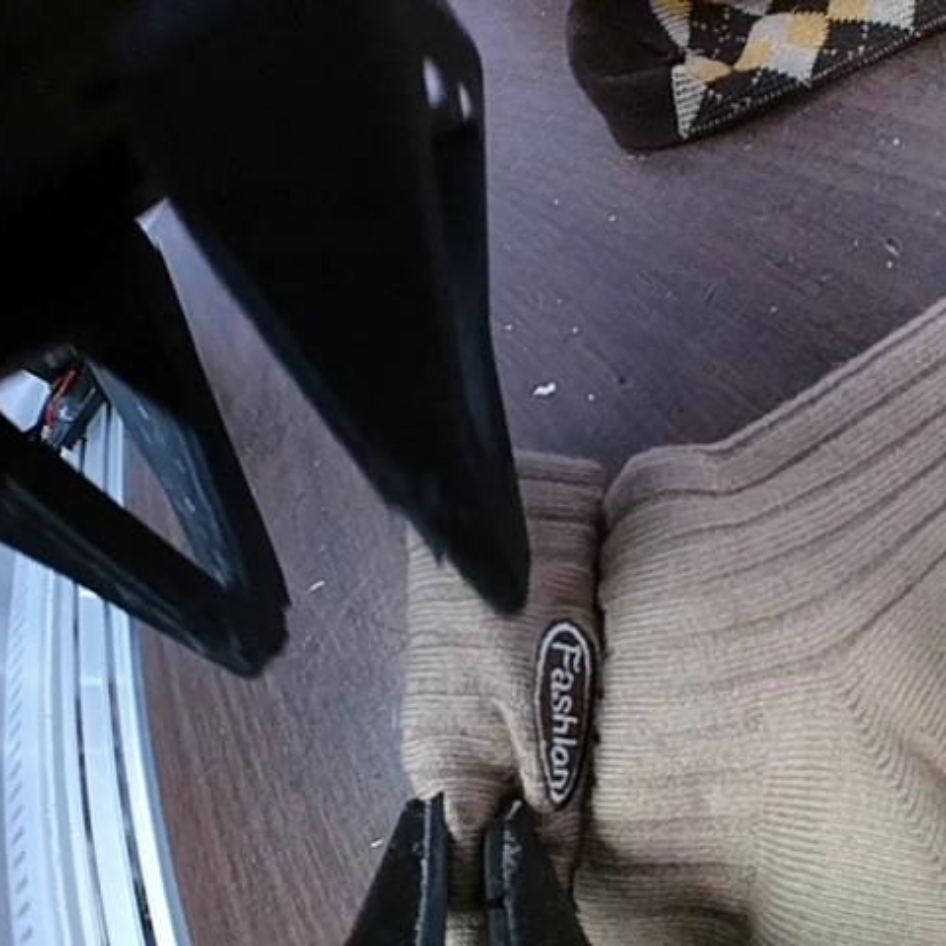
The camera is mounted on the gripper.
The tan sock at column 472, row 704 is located 2.1 cm from the end effector's fingertips.
